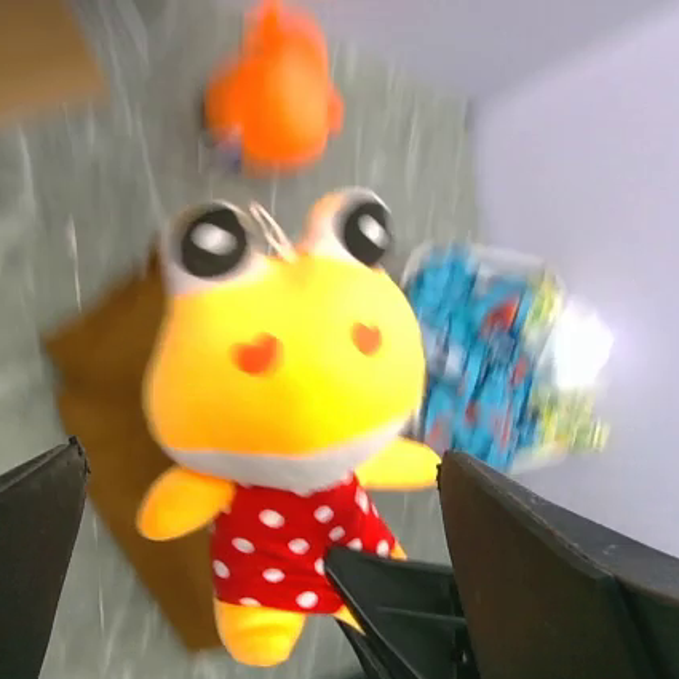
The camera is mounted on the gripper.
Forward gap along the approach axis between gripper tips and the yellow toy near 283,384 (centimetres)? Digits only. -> 5.4
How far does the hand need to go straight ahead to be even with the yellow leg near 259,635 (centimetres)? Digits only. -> 0.8
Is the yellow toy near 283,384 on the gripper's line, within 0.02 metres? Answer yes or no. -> No
